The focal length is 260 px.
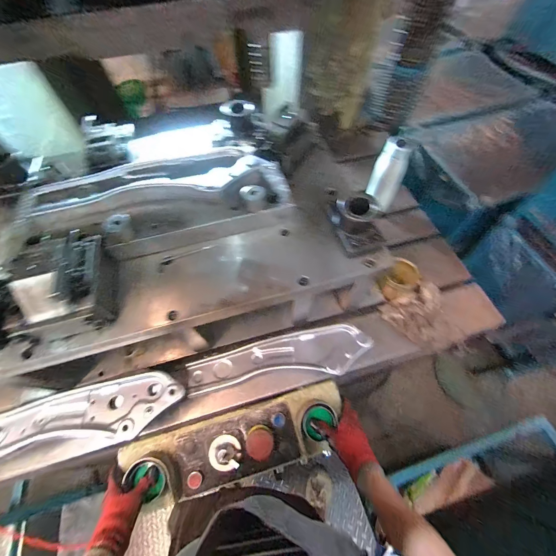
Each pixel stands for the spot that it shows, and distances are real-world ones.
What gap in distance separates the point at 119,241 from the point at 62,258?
0.085m

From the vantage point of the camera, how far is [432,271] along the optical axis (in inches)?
29.64

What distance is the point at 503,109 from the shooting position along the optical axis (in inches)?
79.27

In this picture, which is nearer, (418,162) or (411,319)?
(411,319)

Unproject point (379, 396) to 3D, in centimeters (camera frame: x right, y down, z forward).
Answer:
(68.0, 79.8, 174.6)

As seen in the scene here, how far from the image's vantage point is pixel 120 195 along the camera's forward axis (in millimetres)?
491

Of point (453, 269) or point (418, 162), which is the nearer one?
point (453, 269)

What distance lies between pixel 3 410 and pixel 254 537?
609 millimetres

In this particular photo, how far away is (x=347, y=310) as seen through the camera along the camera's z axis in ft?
2.212

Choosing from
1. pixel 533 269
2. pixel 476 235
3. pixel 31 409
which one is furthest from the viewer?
pixel 476 235

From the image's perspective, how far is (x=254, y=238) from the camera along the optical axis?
0.541m

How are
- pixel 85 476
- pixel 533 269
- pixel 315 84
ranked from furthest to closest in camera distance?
1. pixel 533 269
2. pixel 85 476
3. pixel 315 84

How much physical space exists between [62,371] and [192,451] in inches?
13.26

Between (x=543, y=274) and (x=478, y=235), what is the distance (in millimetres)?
480

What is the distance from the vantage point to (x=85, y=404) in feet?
1.709

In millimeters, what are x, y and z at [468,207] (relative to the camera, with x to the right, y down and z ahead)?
(1287, -478, 1751)

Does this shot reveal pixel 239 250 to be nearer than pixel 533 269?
Yes

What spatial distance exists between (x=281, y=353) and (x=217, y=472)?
27.5cm

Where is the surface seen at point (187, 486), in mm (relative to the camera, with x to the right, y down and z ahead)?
(-187, 429, 536)

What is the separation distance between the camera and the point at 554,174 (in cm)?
130.4

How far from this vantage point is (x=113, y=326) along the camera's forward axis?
1.492ft

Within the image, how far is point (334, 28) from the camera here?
2.421 ft

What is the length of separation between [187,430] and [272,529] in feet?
1.297
